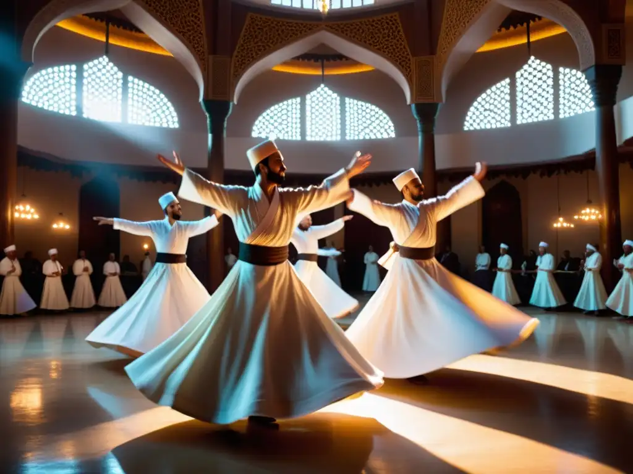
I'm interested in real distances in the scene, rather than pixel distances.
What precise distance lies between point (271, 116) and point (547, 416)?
44.8 ft

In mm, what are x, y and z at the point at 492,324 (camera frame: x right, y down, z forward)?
(1392, 690, 4559)

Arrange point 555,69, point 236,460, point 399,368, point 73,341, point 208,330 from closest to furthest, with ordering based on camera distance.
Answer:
point 236,460, point 208,330, point 399,368, point 73,341, point 555,69

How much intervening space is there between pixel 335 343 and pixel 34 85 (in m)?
12.5

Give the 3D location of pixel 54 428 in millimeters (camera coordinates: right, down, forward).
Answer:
(-1533, 1122, 3377)

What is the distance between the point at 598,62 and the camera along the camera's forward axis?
10484 mm

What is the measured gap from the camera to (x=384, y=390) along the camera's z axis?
4449 mm

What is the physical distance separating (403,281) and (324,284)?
3437mm

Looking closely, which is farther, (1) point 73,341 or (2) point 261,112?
(2) point 261,112

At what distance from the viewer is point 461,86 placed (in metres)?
15.8

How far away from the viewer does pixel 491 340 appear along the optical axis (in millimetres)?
4297

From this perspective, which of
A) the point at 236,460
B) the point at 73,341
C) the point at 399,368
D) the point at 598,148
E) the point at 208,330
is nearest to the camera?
the point at 236,460

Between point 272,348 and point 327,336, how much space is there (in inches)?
13.7

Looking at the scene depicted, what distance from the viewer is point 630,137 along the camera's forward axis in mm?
11633

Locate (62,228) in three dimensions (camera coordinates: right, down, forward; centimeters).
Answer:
(-615, -22, 1402)

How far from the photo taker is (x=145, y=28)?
38.3ft

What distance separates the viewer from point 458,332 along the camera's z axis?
4.43 meters

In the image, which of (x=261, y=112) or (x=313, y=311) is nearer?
(x=313, y=311)

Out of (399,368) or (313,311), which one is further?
(399,368)

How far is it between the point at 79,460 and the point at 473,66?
1501 centimetres

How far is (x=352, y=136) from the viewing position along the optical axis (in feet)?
53.6

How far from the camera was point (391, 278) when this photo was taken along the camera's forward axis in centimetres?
504

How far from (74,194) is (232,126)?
4.49 meters
